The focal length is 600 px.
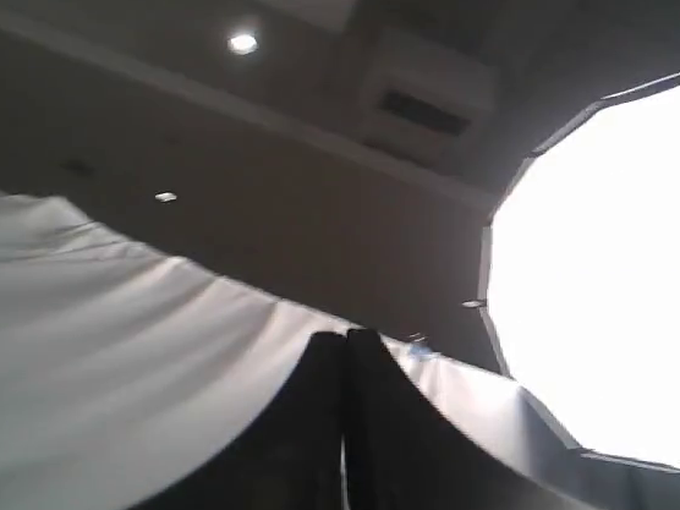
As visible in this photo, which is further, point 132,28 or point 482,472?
point 132,28

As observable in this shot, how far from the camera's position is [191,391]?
2.800ft

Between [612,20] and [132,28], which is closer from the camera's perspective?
[612,20]

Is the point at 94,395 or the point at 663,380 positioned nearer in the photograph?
the point at 94,395

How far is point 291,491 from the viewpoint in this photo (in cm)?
6.3

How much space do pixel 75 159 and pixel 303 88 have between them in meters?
0.778

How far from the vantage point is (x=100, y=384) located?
2.603 ft

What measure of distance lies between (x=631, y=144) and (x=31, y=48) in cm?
142.3

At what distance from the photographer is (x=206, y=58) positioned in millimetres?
1491

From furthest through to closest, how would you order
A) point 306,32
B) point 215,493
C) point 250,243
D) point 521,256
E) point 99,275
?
point 250,243 → point 306,32 → point 521,256 → point 99,275 → point 215,493

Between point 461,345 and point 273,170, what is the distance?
1002 mm

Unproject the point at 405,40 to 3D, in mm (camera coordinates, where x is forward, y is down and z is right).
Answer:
(1379, -494, 151)

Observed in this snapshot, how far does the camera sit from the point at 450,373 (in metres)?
1.064

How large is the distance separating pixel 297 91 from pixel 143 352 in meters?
0.886

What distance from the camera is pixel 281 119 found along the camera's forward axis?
5.204 ft

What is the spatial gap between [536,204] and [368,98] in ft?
1.766

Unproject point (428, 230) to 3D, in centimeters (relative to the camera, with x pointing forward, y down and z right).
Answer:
(181.1, -7.4, 26.7)

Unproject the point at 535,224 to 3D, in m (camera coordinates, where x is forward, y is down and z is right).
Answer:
(1.183, -0.060, 0.382)

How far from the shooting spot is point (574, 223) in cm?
112.3

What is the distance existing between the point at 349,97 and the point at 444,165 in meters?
0.324

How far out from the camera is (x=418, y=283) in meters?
2.004

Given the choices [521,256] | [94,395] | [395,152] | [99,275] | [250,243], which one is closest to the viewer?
[94,395]

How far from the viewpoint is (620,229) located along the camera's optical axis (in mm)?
1051
